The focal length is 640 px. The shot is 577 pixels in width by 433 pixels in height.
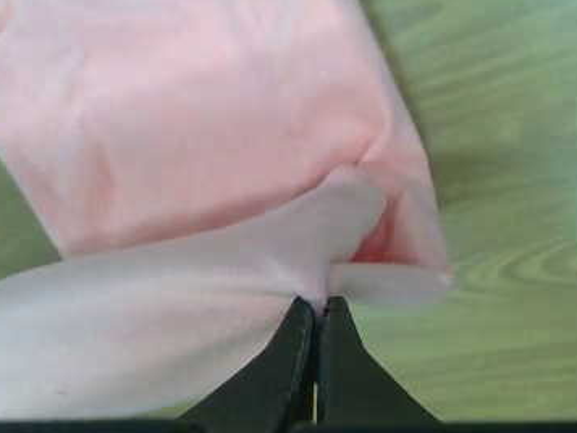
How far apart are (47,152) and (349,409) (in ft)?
1.07

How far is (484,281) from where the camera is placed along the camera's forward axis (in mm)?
321

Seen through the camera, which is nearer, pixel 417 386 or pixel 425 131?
pixel 425 131

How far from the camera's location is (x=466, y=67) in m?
0.30

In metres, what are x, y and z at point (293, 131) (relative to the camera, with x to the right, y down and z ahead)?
(0.003, -0.043, 0.325)

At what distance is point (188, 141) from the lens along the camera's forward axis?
346 millimetres

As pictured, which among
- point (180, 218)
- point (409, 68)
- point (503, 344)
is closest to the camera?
point (409, 68)

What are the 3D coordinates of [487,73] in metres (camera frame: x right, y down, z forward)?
(0.094, -0.068, 0.294)

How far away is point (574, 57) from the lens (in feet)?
0.92

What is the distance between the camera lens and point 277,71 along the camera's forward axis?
32.0 cm

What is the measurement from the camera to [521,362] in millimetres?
326

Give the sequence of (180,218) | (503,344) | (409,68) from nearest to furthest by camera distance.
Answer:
(409,68)
(503,344)
(180,218)

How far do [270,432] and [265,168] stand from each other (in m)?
0.26

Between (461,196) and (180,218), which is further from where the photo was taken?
(180,218)

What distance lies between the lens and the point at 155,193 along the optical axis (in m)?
0.36

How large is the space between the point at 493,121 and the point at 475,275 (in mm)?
79

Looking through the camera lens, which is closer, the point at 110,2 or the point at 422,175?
the point at 422,175

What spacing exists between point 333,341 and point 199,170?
0.24 meters

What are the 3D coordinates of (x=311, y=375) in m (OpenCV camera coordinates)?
(0.004, 0.027, 0.106)

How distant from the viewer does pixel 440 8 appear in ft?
0.96

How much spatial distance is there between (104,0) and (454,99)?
0.19m

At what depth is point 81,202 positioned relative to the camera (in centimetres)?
37.3

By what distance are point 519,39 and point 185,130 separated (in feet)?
0.57
